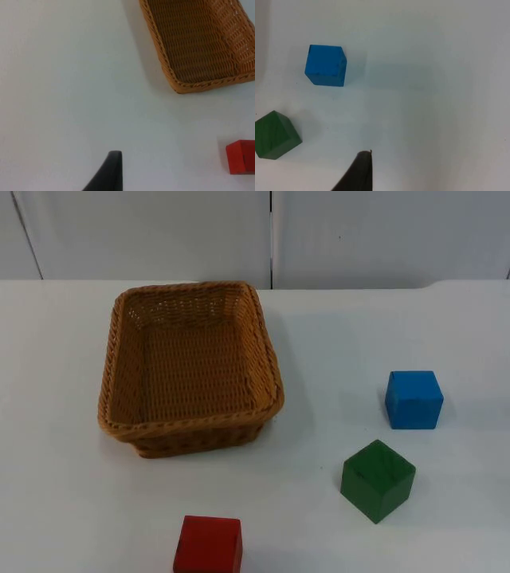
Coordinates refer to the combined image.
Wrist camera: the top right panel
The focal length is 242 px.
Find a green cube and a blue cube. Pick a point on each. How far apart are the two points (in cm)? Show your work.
Green cube: pixel (273, 135), depth ≈ 34.2 cm
Blue cube: pixel (326, 65), depth ≈ 37.0 cm
Gap across the image ≈ 12.2 cm
Depth gap = 37.0 − 34.2 = 2.8 cm
Total distance = √(gap across the image² + depth gap²) = √(12.2² + 2.8²) = 12.5 cm
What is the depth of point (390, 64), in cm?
42.3
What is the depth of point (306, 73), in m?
0.368
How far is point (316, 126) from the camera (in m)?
0.394
